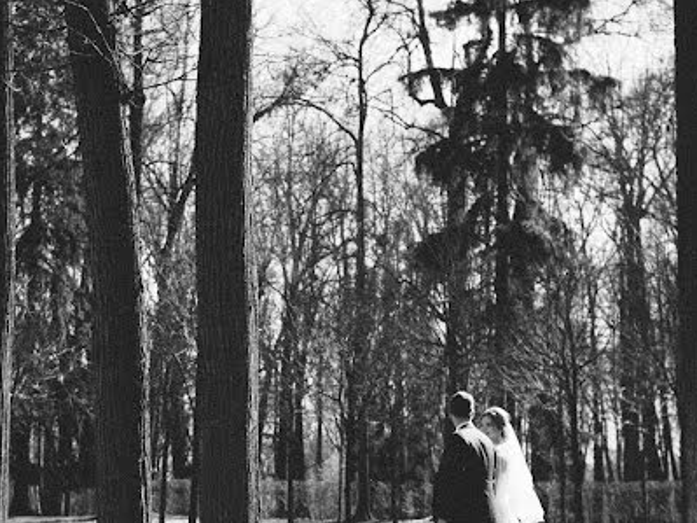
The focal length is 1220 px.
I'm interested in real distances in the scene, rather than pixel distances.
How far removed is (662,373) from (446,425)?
5.50 meters

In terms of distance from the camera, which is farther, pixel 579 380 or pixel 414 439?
pixel 414 439

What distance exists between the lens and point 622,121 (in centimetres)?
3584

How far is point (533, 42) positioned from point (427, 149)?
396 cm

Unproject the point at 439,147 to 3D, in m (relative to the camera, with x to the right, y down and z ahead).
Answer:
(2.36, -2.99, 32.98)

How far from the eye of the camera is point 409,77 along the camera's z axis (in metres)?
34.8

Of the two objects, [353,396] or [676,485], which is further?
[676,485]

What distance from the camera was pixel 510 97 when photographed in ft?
108

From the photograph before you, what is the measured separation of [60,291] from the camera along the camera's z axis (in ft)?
115

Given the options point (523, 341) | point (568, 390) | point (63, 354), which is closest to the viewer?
point (568, 390)

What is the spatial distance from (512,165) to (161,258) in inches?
431

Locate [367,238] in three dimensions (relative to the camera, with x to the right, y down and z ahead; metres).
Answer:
(0.55, -0.68, 37.32)

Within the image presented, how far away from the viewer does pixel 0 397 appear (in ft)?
32.8

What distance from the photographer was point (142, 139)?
27356 mm

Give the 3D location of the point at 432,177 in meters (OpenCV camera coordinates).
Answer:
(2.21, -2.24, 33.37)

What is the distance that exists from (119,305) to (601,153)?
26743 millimetres

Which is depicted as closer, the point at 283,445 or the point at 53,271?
the point at 53,271

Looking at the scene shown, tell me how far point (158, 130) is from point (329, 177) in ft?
20.2

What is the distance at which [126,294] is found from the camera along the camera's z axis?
29.7 ft

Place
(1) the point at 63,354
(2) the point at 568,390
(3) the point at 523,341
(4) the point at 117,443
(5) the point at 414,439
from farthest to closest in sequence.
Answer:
(5) the point at 414,439 > (1) the point at 63,354 > (3) the point at 523,341 > (2) the point at 568,390 > (4) the point at 117,443

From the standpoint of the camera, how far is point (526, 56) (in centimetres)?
3341

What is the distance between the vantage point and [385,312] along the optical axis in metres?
29.0

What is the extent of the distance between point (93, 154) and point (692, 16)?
5.31 metres
